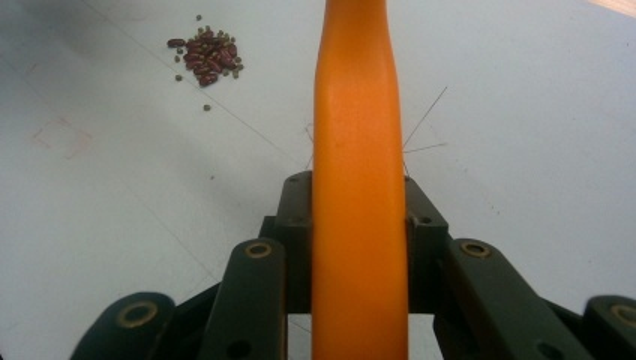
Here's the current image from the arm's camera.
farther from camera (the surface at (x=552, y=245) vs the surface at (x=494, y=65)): the surface at (x=494, y=65)
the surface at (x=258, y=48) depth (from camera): 11.4 inches
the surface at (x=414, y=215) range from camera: 3.1 inches
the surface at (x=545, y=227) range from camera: 8.1 inches
